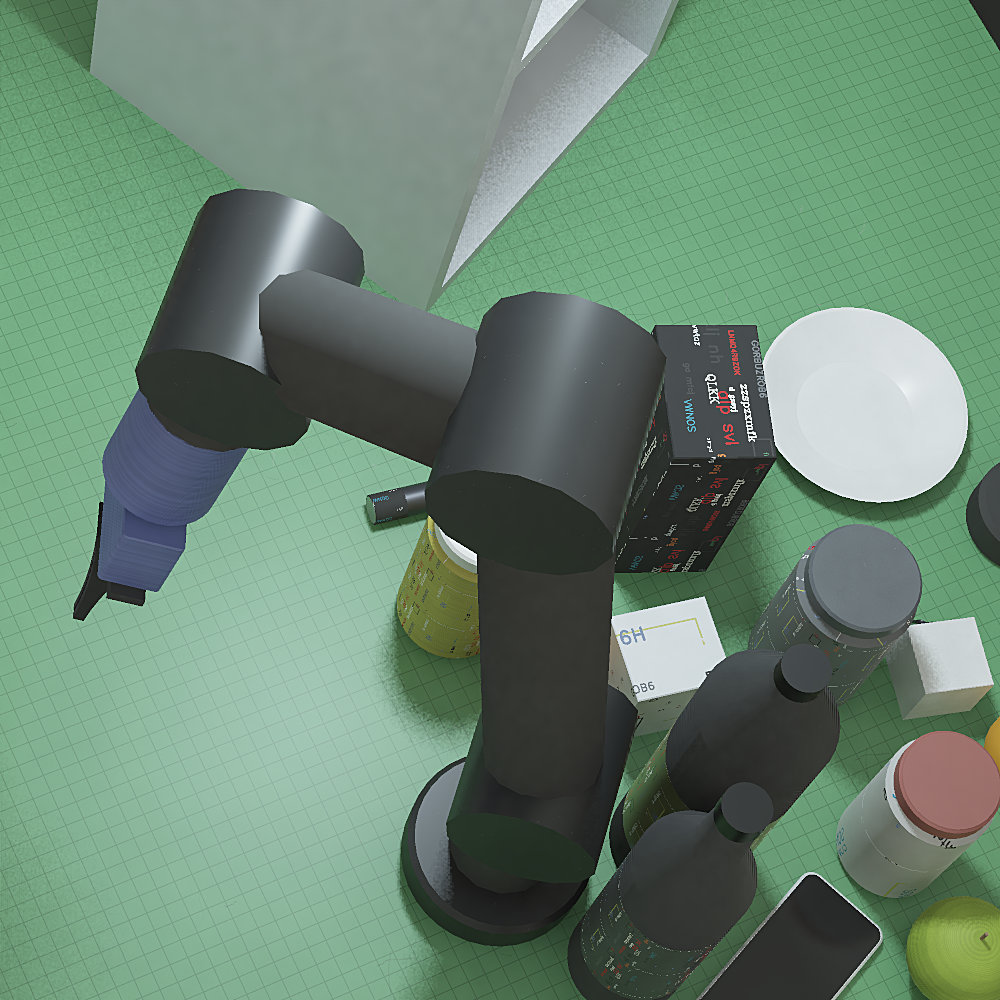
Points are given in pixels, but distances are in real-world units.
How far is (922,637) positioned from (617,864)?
26.3 cm

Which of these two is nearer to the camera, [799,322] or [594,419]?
[594,419]

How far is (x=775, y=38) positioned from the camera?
2210 millimetres

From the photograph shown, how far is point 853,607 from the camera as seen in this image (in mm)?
1849

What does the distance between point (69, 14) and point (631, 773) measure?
692 mm

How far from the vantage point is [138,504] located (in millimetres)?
1587

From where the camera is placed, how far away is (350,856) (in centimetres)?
186.5

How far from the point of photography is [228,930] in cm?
182.9

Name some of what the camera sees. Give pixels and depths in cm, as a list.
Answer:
- cube [939, 668]: 194.8 cm

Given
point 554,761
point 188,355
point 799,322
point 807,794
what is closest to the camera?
point 188,355

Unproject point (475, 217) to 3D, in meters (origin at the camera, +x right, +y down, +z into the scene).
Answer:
(-0.018, -0.203, 2.069)

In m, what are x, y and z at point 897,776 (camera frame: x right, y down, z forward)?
(0.251, 0.175, 1.821)

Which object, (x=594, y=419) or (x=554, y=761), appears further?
(x=554, y=761)

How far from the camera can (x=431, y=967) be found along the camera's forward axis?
72.59 inches

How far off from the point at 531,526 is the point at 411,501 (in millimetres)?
608

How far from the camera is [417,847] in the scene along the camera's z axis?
6.034ft

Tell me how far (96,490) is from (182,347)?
508 millimetres

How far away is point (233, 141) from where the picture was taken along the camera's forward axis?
2027 mm
